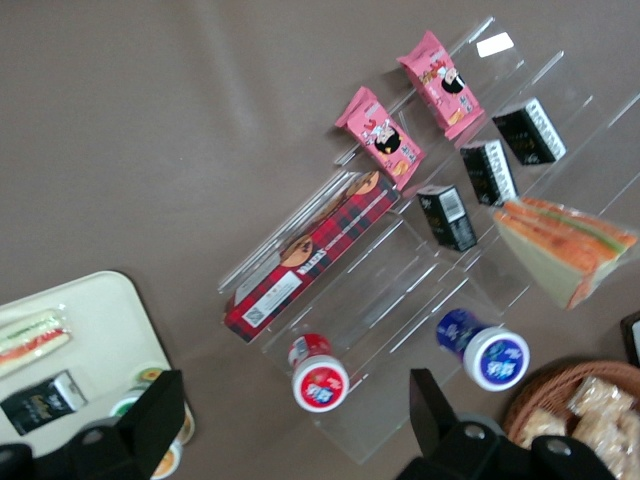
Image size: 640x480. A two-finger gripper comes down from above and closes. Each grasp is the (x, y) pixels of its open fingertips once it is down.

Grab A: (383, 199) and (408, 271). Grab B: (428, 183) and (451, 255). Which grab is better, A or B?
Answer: B

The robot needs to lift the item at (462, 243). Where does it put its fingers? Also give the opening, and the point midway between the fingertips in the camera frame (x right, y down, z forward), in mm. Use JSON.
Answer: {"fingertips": [[445, 180], [449, 254]], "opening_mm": 85, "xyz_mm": [141, -26, 440]}

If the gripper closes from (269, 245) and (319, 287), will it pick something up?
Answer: Yes

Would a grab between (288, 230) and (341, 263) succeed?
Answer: Yes

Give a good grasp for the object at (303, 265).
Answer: [[290, 234], [327, 272]]

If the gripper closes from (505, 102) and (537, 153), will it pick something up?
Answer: No

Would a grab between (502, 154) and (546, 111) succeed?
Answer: Yes

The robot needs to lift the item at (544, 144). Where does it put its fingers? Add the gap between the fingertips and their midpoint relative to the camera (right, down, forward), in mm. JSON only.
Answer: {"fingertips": [[513, 98], [538, 170]], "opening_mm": 89, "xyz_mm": [234, -122, 443]}

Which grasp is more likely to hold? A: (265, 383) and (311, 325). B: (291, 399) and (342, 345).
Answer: B

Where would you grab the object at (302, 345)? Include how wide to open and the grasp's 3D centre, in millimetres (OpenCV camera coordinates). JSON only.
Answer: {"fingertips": [[283, 386], [351, 362]], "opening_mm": 77, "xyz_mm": [-7, 142, 409]}

